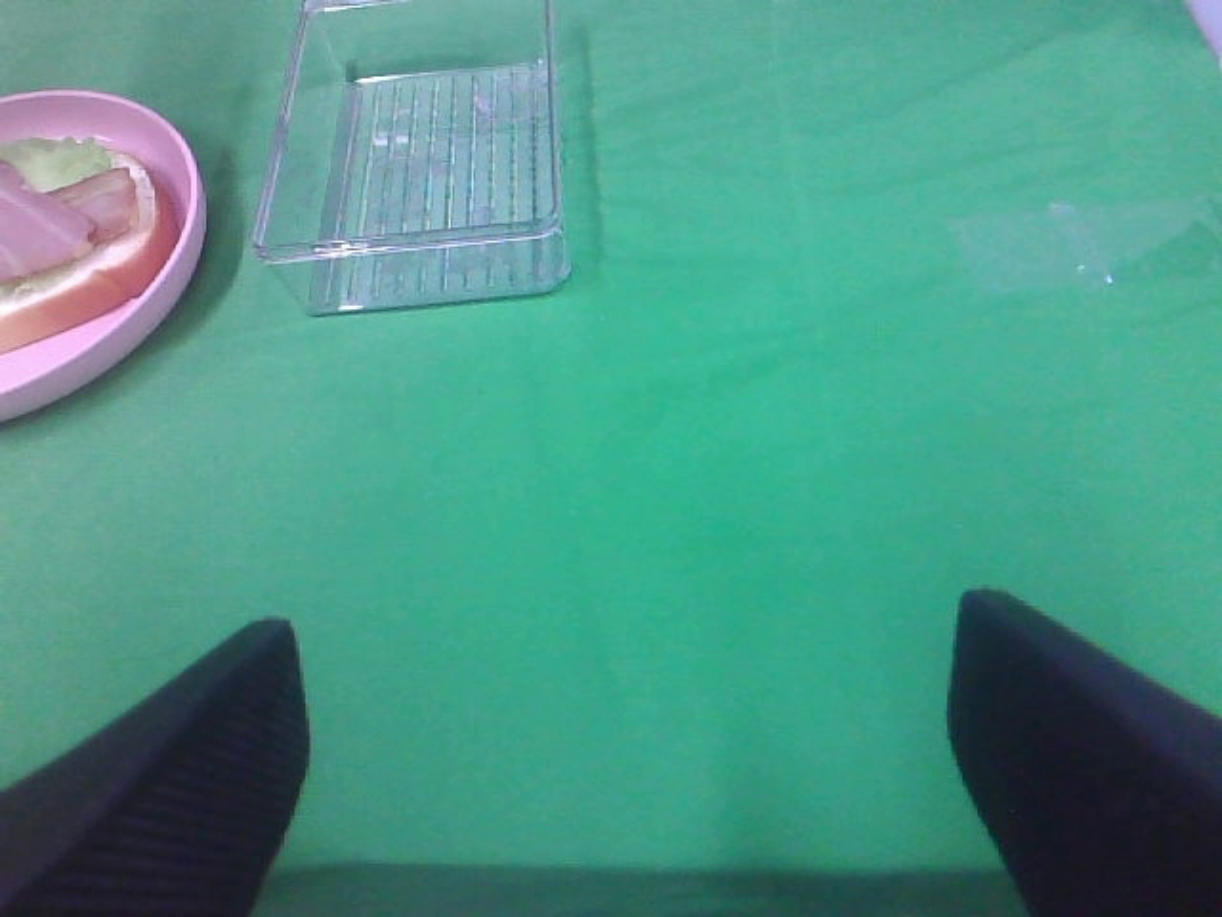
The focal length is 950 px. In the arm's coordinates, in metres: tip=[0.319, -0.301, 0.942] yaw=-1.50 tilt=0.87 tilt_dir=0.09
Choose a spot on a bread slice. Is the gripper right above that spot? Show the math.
Bread slice: pixel (44, 304)
Spot straight below the gripper: (609, 842)
Gap right in the image ≈ -0.251 m
Gap up in the image ≈ 0.226 m
Image right, in the arm's axes = (cos(yaw), sin(yaw)) = (cos(-1.50), sin(-1.50)) = (0.071, -0.997)
Image up, in the arm's axes = (-sin(yaw), cos(yaw)) = (0.997, 0.071)
Move = gap right × image right + gap up × image up = -0.251 × (0.071, -0.997) + 0.226 × (0.997, 0.071) = (0.208, 0.266) m
New position = tip + move = (0.319, -0.301) + (0.208, 0.266) = (0.527, -0.035) m
Distance to move = √(0.208² + 0.266²) = 0.338 m
Lined up (within 0.02 m)? 0.338 ≥ 0.02, so no
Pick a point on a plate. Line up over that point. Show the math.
Plate: pixel (44, 371)
Spot straight below the gripper: (609, 842)
Gap right in the image ≈ -0.231 m
Gap up in the image ≈ 0.182 m
Image right, in the arm's axes = (cos(yaw), sin(yaw)) = (cos(-1.50), sin(-1.50)) = (0.071, -0.997)
Image up, in the arm's axes = (-sin(yaw), cos(yaw)) = (0.997, 0.071)
Move = gap right × image right + gap up × image up = -0.231 × (0.071, -0.997) + 0.182 × (0.997, 0.071) = (0.165, 0.243) m
New position = tip + move = (0.319, -0.301) + (0.165, 0.243) = (0.484, -0.058) m
Distance to move = √(0.165² + 0.243²) = 0.294 m
Lined up already (within 0.02 m)? 0.294 ≥ 0.02, so no
